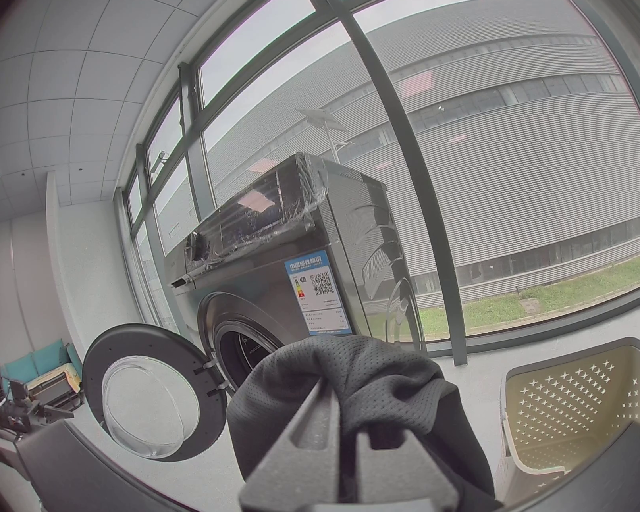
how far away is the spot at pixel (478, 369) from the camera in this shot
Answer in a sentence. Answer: It's roughly 66.5 cm from the lens.
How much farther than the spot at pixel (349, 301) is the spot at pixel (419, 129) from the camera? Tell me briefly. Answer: by 52.9 cm
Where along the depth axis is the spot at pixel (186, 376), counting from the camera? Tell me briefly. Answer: Depth: 46.9 cm.
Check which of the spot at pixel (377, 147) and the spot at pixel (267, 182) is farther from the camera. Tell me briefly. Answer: Looks like the spot at pixel (377, 147).
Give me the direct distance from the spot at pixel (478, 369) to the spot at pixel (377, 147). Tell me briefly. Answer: Best guess: 109.8 cm.
